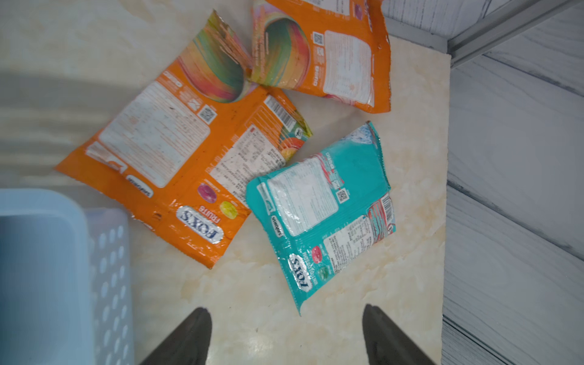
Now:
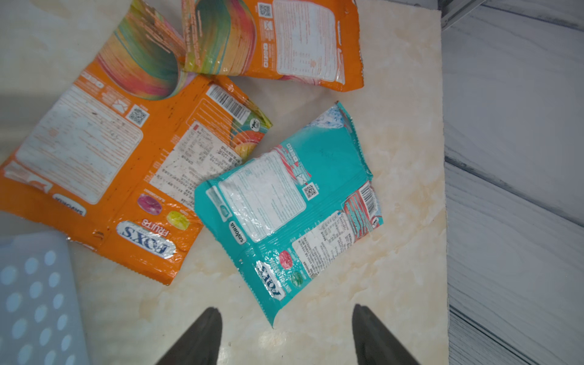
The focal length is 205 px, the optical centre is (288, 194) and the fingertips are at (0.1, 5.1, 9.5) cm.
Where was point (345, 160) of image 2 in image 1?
[372, 172]
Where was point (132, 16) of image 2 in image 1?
[209, 29]
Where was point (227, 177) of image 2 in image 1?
[275, 176]
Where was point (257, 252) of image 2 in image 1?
[293, 245]
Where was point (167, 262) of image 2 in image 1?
[213, 247]
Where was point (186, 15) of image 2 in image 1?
[256, 35]
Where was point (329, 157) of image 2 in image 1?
[360, 167]
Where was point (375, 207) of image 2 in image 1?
[391, 215]
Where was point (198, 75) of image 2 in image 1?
[259, 86]
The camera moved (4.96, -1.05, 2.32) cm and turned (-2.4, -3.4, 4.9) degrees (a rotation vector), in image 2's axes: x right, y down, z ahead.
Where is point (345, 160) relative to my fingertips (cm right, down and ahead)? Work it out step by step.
Same point in image 1: (372, 172)
Lens distortion: small
With the camera's turn undone = (372, 172) rotated by (2.4, 3.4, -4.9) degrees = (384, 155)
Parallax in x = 384 - 345 = 39 px
Pixels from centre = 384 - 288 = 96 px
Depth = (focal length * move right - pixels from centre * move ahead) / parallax = (205 * 4.96 - 96 * 2.32) / 39 = (1016.8 - 222.72) / 39 = 794.08 / 39 = 20.4 cm
Right of the camera: about 5.8 cm
Down from the camera: about -3.1 cm
Offset = (right, down, depth) - fingertips = (5.8, -3.1, 20.4) - (0.1, 5.1, 9.5) = (5.7, -8.2, 10.9) cm
Would the fingertips close on that exact spot? no
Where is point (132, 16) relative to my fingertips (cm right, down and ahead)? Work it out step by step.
Same point in image 1: (209, 29)
Lens distortion: small
With the camera's turn undone = (209, 29) rotated by (2.4, 3.4, -4.9) degrees = (206, 25)
Parallax in x = 206 - 132 = 74 px
Pixels from centre = 206 - 288 = -82 px
Depth = (focal length * move right - pixels from centre * move ahead) / parallax = (205 * 4.96 - (-82) * 2.32) / 74 = (1016.8 - (-190.24)) / 74 = 1207.04 / 74 = 16.3 cm
Right of the camera: about -12.3 cm
Down from the camera: about -13.2 cm
Offset = (right, down, depth) - fingertips = (-12.3, -13.2, 16.3) - (0.1, 5.1, 9.5) = (-12.4, -18.3, 6.8) cm
Would the fingertips close on that exact spot? no
